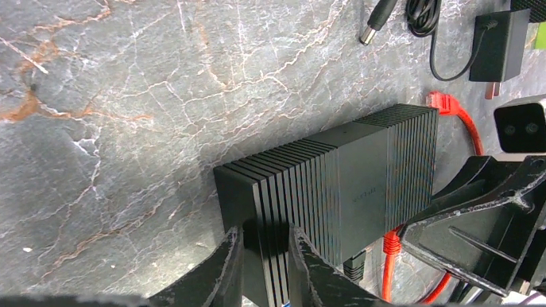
Question: From the camera's view, if the gripper moved a little leftward, would the space between it and the red plug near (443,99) get smaller or larger? Format: JSON
Answer: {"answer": "larger"}

Question: Where should a robot be, left or right of the red plug, to pull it away from the side edge of the picture it's nearest? Format: JSON
Answer: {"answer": "left"}

